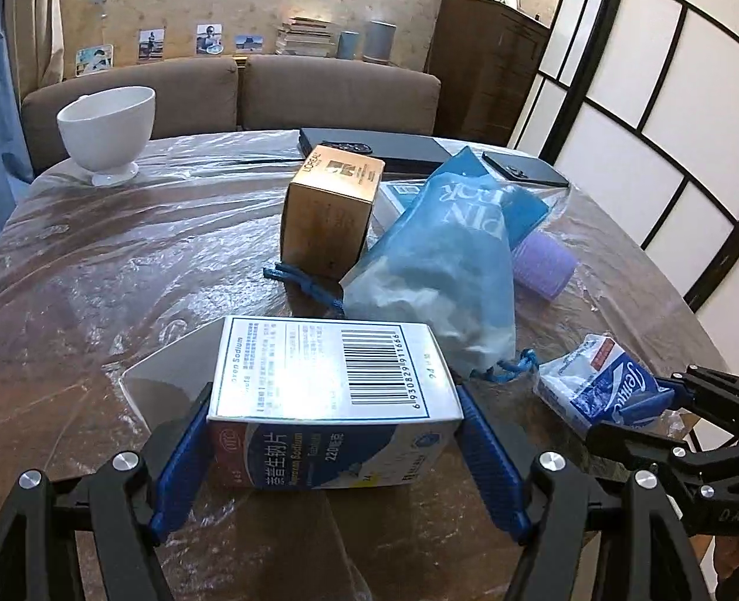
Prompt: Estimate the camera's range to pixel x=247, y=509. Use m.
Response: approximately 0.12 m

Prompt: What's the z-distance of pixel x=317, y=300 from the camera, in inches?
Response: approximately 8 in

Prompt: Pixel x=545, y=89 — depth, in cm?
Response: approximately 126 cm

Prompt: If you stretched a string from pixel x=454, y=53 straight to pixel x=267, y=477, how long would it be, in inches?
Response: approximately 80 in

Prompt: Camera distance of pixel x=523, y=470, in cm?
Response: approximately 7 cm

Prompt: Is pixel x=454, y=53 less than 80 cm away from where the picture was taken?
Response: nope

